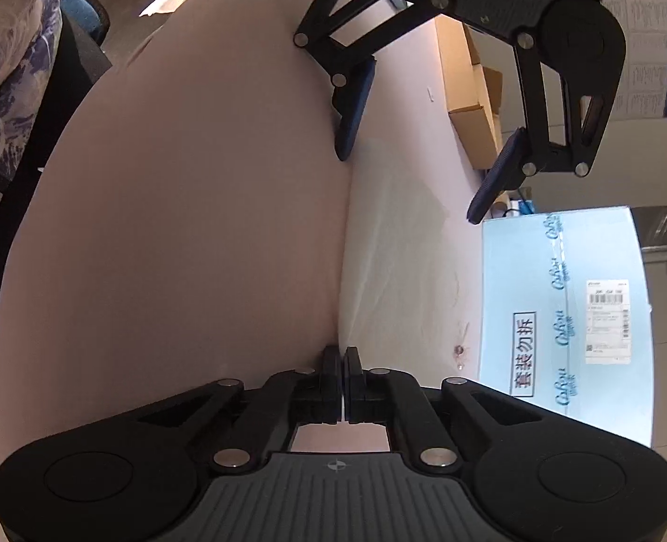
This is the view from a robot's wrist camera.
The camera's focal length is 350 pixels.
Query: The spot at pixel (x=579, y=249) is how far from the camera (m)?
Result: Roughly 0.448 m.
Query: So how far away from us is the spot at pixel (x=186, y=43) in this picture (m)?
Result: 0.107 m from the camera.
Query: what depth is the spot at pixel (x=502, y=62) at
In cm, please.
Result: Somewhere near 153.4 cm.
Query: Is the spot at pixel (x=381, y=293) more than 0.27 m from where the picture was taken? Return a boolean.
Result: false
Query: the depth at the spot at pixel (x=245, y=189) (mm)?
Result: Maybe 132 mm.
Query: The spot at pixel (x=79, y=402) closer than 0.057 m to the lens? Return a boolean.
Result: false
